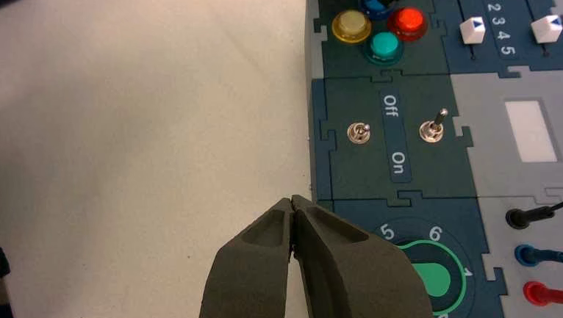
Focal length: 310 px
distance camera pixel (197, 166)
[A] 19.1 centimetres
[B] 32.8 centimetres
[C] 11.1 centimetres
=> B
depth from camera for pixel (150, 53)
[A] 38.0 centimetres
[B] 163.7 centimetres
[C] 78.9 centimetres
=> A
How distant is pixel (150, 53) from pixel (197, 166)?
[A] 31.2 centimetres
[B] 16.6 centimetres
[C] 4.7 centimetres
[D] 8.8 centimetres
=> B
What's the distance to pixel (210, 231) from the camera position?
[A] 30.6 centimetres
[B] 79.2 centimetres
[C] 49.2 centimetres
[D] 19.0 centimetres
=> A
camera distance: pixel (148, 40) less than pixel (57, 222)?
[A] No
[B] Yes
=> A
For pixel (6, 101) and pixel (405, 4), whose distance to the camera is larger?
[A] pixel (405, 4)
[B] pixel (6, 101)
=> B
